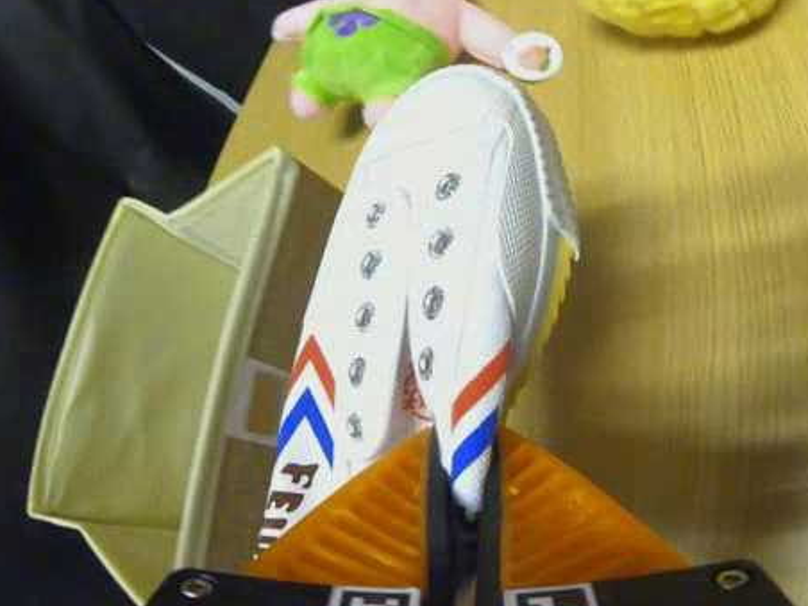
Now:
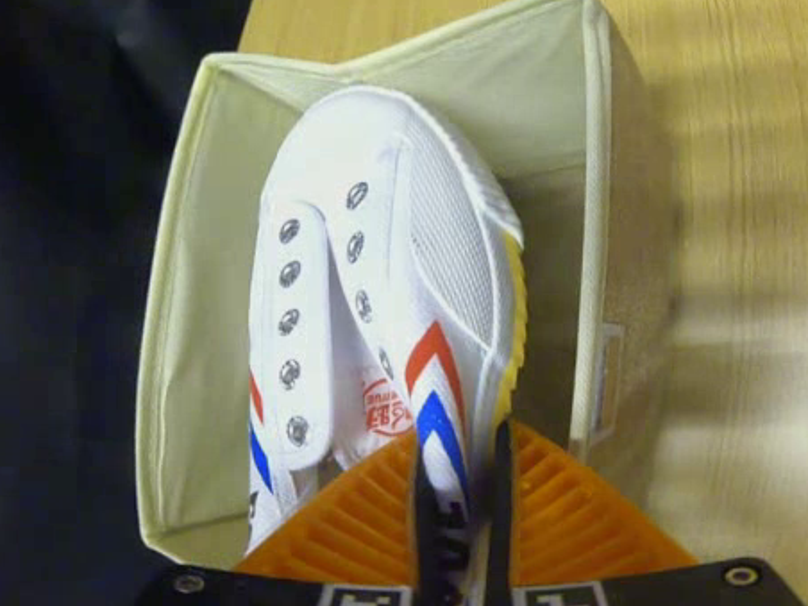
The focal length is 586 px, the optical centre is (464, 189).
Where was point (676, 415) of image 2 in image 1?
hidden
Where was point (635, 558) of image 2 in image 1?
on the gripper
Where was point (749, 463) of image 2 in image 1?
out of view
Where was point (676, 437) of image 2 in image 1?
out of view
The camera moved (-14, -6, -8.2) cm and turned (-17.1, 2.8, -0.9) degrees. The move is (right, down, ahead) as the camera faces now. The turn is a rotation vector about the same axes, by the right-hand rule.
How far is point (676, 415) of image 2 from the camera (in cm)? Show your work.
Match in image 1: hidden, so can't triangulate
Depth by eye ≈ 30.9 cm
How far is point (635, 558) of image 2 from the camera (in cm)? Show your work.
Match in image 1: it moves with the camera, so can't triangulate
Depth by eye ≈ 8.0 cm
